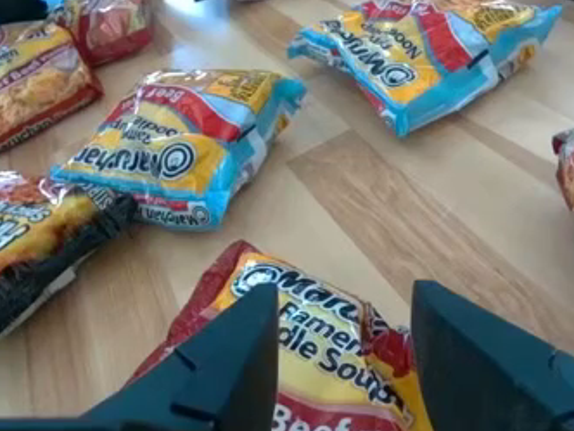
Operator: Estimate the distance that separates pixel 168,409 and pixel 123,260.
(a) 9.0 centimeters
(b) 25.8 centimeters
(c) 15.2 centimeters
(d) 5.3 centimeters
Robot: (b)
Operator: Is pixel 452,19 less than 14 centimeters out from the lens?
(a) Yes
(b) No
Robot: (b)
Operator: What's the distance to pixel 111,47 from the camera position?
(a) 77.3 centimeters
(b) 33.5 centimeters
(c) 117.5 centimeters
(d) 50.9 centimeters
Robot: (d)
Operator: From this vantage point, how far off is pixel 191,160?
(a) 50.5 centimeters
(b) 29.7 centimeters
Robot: (b)
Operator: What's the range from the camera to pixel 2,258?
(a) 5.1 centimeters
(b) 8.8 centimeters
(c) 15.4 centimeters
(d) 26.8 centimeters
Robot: (d)
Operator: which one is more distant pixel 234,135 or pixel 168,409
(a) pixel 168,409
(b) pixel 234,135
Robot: (b)
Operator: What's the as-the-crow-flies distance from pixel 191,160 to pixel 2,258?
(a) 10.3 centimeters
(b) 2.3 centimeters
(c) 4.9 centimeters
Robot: (a)
